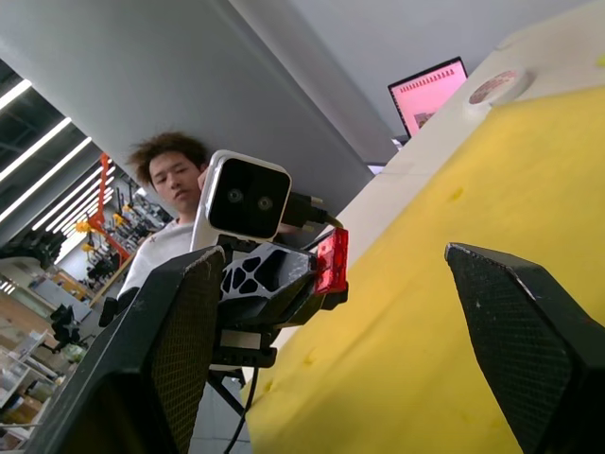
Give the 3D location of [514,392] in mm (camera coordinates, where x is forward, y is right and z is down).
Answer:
(73, 43, 33)

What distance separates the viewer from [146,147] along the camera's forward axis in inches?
37.71

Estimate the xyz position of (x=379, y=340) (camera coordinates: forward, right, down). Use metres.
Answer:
(0.365, 0.080, 0.115)

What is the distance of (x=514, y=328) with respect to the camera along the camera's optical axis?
72 mm

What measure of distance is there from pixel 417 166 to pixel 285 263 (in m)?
0.566

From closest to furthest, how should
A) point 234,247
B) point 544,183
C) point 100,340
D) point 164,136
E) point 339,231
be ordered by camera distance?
point 100,340, point 339,231, point 234,247, point 544,183, point 164,136

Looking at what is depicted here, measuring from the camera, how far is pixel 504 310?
2.97 inches

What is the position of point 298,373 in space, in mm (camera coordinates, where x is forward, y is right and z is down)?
(419, -1, 168)

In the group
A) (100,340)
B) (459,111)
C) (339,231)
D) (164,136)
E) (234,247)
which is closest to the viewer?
(100,340)

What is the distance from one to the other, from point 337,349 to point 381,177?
1.382ft

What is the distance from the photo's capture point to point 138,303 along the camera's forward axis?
6.8 cm

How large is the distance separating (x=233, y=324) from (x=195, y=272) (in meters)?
0.091

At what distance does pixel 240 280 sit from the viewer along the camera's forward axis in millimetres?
173

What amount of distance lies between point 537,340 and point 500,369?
0.65 inches

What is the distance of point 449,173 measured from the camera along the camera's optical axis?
0.537 m

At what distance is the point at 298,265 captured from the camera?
13.2 centimetres

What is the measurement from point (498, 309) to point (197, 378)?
0.066 meters

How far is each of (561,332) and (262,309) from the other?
0.106 metres

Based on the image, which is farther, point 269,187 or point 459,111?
point 459,111

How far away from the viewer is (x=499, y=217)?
38.1 cm

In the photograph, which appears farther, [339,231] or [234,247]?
[234,247]

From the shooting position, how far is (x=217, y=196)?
0.199 m

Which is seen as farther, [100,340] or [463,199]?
[463,199]
